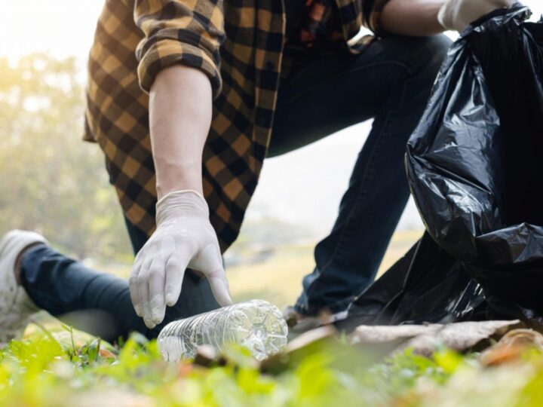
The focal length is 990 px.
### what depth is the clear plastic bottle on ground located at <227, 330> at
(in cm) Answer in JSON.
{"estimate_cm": 115.8}

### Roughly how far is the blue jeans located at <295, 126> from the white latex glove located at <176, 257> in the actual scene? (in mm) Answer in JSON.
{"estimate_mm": 504}

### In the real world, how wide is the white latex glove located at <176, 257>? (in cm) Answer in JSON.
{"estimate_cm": 11.4}

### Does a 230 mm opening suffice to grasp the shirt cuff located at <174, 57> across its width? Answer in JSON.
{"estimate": true}

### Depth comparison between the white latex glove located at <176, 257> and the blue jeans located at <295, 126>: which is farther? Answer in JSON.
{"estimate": "blue jeans"}

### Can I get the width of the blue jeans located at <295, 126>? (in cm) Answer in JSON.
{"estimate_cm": 37.8}

